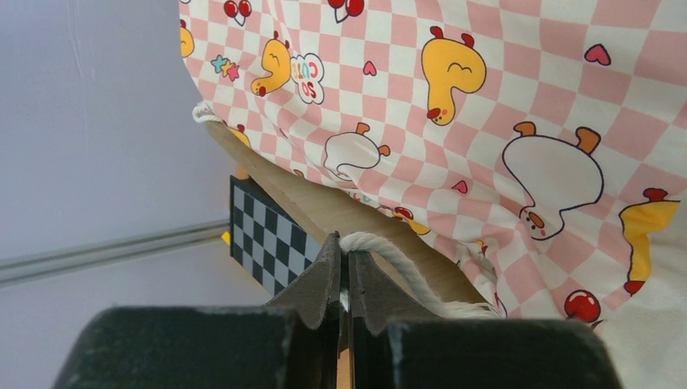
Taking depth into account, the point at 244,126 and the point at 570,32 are 0.24 metres apart.
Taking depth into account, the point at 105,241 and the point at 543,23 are 0.71 metres apart.
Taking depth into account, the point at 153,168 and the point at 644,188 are 0.62 metres apart.
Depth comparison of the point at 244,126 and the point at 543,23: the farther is the point at 244,126.
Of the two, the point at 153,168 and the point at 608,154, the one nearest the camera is the point at 608,154.
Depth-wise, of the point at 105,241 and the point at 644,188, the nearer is the point at 644,188.
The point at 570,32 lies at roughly 0.12 metres from the camera.
